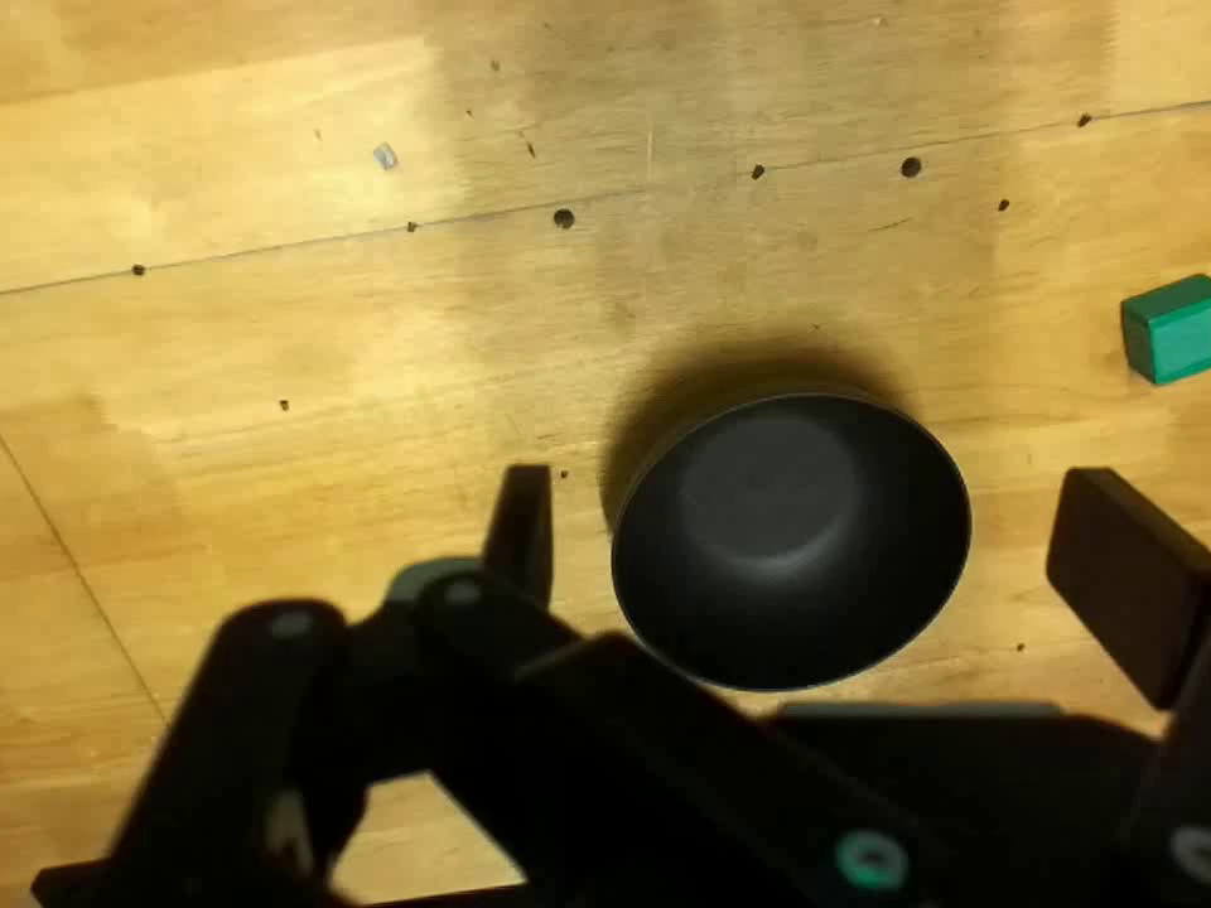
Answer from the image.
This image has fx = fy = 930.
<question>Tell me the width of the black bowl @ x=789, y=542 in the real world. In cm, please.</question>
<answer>17.2 centimetres.</answer>
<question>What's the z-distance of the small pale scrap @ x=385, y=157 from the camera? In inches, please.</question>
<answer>15.9 inches.</answer>
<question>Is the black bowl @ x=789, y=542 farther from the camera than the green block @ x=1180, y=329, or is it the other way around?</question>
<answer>The black bowl.</answer>
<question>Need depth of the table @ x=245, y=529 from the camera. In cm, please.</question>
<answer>48.4 centimetres.</answer>
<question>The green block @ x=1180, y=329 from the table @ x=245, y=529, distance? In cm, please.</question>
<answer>46.8 centimetres.</answer>
